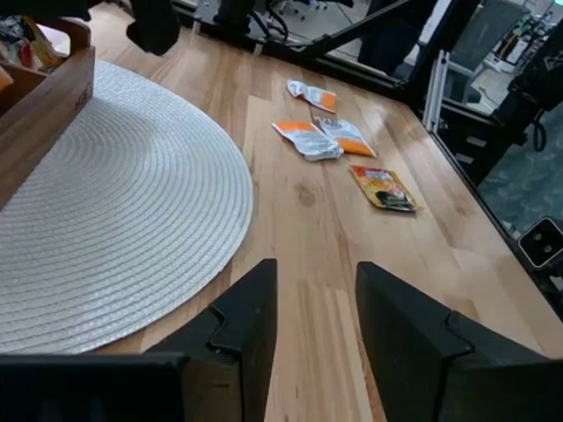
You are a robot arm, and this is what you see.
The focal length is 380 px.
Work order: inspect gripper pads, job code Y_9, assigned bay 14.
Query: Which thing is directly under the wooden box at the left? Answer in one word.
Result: Mat
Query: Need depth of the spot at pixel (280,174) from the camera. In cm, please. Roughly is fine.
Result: 38
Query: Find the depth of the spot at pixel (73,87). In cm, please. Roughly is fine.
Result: 32
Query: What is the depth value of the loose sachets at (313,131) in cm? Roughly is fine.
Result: 48
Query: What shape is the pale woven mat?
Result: Round
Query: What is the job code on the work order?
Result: Y_9
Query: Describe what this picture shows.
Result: A robot gripper's two black fingers point out over a wooden table with a few small packets, a pale woven mat and part of a wooden box on it.
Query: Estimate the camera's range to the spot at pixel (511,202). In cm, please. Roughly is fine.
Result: 284
